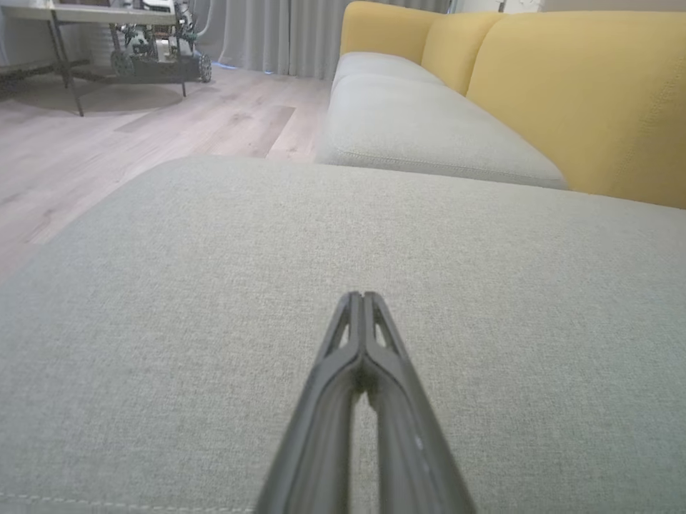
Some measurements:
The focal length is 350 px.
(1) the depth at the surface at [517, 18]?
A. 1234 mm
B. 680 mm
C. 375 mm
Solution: A
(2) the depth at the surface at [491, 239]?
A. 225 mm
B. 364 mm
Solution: B
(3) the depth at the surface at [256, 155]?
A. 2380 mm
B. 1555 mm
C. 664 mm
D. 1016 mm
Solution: B
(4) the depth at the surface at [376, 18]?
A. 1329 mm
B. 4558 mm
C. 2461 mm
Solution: C
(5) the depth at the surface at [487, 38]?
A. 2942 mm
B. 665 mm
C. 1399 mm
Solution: C
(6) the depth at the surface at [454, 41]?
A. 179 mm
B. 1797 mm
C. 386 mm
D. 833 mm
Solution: B
